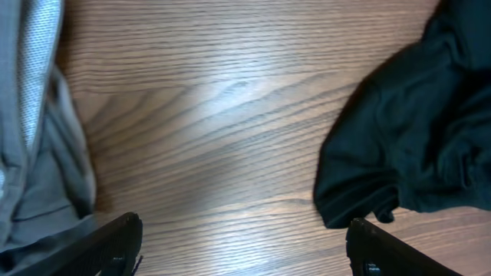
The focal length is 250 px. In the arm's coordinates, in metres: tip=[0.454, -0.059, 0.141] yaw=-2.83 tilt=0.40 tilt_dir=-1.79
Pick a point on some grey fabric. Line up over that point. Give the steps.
Grey fabric: at (47, 175)
Spot straight below the gripper: (213, 156)
Gap right in the picture ≈ -0.112 m
Gap up in the picture ≈ 0.002 m
Picture right, in the arm's axes = (cos(yaw), sin(yaw)) = (cos(-2.83), sin(-2.83)) = (-0.952, -0.307)
Picture up, in the arm's axes = (-sin(yaw), cos(yaw)) = (0.307, -0.952)
Move = gap right × picture right + gap up × picture up = -0.112 × (-0.952, -0.307) + 0.002 × (0.307, -0.952) = (0.107, 0.032) m
New position = tip + move = (0.454, -0.059) + (0.107, 0.032) = (0.561, -0.027) m
Distance to move = √(0.107² + 0.032²) = 0.112 m
Lined up to begin with (within 0.02 m)? 0.112 ≥ 0.02, so no
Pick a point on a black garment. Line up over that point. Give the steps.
Black garment: at (406, 149)
Spot straight below the gripper: (213, 156)
Gap right in the picture ≈ 0.217 m
Gap up in the picture ≈ 0.003 m
Picture right, in the arm's axes = (cos(yaw), sin(yaw)) = (cos(-2.83), sin(-2.83)) = (-0.952, -0.307)
Picture up, in the arm's axes = (-sin(yaw), cos(yaw)) = (0.307, -0.952)
Move = gap right × picture right + gap up × picture up = 0.217 × (-0.952, -0.307) + 0.003 × (0.307, -0.952) = (-0.206, -0.069) m
New position = tip + move = (0.454, -0.059) + (-0.206, -0.069) = (0.248, -0.128) m
Distance to move = √((-0.206)² + (-0.069)²) = 0.217 m
Lined up to begin with (within 0.02 m)? 0.217 ≥ 0.02, so no
